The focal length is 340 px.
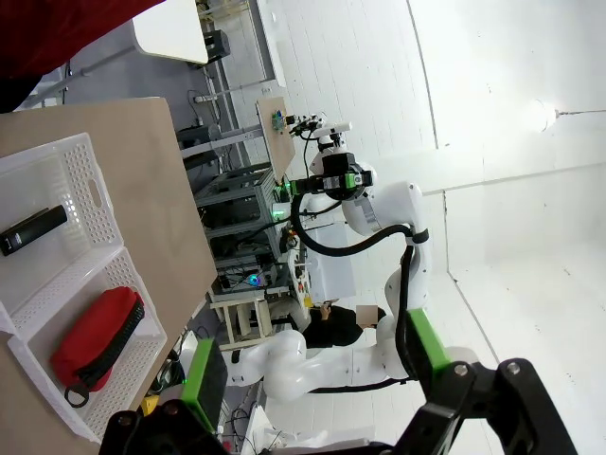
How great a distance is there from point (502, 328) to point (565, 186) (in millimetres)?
2311

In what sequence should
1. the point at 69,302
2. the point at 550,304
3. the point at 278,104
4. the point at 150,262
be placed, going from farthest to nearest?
the point at 550,304 → the point at 278,104 → the point at 150,262 → the point at 69,302

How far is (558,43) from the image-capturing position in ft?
10.064

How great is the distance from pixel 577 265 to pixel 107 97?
5293mm

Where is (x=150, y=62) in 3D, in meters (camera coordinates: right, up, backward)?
(-1.268, 1.401, -2.401)

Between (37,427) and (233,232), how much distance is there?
2.312 m

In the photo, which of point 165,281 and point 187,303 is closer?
point 165,281

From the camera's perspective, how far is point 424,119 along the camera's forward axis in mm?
3831

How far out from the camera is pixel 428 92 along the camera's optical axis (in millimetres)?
3701

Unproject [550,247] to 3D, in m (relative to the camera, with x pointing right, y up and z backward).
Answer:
(3.576, -0.226, -4.092)

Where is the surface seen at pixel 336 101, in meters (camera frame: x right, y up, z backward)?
(0.392, 1.565, -3.926)

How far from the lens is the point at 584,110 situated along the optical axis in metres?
3.298

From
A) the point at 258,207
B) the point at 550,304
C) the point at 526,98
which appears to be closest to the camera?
the point at 258,207

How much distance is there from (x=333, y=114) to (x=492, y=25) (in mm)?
2374

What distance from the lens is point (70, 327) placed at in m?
0.463

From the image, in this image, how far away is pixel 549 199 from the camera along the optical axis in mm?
3861

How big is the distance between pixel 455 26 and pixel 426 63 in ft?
2.132

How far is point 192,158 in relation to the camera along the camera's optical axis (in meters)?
2.538

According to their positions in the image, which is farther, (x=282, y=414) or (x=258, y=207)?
(x=282, y=414)

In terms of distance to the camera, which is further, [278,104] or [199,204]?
[278,104]

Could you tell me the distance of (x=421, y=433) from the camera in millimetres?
73

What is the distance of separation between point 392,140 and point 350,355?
3539 mm

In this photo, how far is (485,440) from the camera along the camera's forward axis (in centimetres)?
196.9
